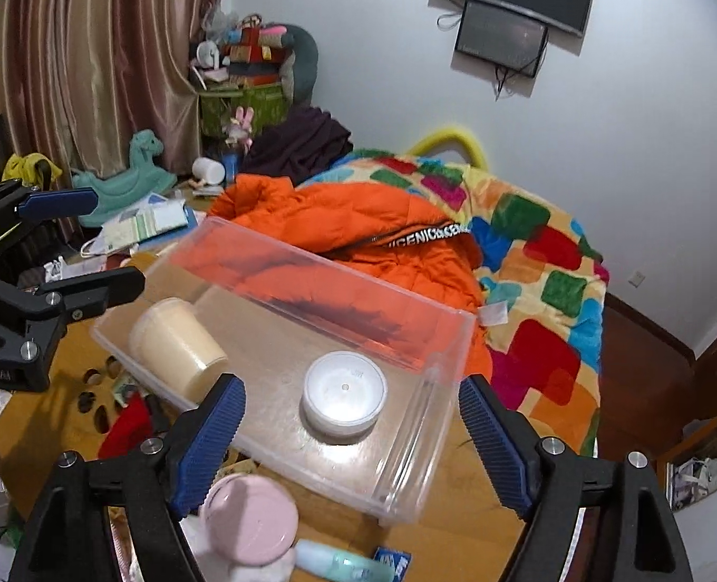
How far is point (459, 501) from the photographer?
21.6 centimetres

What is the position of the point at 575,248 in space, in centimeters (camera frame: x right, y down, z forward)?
(54.9, -10.9, 68.7)

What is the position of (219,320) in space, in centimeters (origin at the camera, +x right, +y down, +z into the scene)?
(-13.5, 2.9, 29.7)

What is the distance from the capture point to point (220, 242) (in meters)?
0.30

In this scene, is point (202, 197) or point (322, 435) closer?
point (322, 435)

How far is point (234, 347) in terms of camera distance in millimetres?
281

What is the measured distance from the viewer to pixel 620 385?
1.17 m

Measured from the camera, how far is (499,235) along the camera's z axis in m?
0.80

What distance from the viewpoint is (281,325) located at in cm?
30.5

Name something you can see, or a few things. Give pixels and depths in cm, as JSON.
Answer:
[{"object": "wooden desk", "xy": [466, 541], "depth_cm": 19.1}]

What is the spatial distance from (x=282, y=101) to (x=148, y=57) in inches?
33.63

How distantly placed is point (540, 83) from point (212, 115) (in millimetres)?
1736

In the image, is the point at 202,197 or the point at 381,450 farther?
the point at 202,197

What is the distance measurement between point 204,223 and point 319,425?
0.688 feet

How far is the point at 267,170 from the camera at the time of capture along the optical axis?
3.070 feet

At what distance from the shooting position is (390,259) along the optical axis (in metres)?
0.41

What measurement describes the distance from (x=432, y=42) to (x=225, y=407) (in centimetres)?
176.7

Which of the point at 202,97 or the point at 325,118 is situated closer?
the point at 325,118
